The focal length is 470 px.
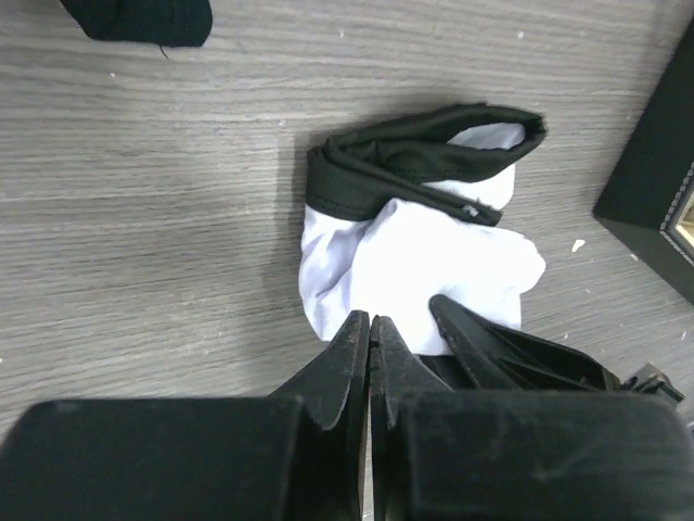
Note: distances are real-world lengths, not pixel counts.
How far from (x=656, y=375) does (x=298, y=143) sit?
17.1cm

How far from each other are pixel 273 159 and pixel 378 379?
0.12m

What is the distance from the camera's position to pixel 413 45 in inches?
7.85

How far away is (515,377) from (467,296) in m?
0.04

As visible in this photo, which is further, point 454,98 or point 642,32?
point 642,32

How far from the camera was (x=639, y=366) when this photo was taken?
358mm

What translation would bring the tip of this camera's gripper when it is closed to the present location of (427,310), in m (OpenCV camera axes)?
(0.028, 0.003, 0.049)

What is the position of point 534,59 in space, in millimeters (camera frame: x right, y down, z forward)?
(94, -101, 230)

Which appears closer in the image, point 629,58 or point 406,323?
point 406,323

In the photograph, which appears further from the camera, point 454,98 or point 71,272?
point 454,98

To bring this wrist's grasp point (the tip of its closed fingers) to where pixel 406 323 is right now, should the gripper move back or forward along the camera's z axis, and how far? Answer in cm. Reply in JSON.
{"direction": "forward", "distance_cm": 4.2}

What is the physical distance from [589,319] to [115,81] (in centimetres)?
30.3

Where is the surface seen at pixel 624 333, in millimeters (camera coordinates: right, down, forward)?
(207, 54, 335)

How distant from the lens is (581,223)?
11.02 inches

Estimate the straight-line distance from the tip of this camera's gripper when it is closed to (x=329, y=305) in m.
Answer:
0.03

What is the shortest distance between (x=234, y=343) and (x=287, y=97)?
4.03 inches

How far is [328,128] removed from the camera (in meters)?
0.19

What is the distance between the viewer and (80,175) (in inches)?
6.29

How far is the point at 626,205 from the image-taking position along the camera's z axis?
0.867ft

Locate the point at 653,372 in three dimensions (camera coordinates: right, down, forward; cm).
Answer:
(12.4, 4.5, 18.1)

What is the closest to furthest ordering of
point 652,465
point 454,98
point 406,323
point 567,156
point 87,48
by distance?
1. point 652,465
2. point 87,48
3. point 406,323
4. point 454,98
5. point 567,156

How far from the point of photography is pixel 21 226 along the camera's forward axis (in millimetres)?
156

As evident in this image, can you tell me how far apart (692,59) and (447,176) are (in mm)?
199

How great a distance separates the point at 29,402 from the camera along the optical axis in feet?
0.56

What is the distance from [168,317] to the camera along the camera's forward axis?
0.607 ft

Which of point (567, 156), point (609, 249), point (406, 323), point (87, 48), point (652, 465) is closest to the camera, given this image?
point (652, 465)

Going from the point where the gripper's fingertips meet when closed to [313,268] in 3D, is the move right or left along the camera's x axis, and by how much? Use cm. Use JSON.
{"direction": "left", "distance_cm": 1.9}
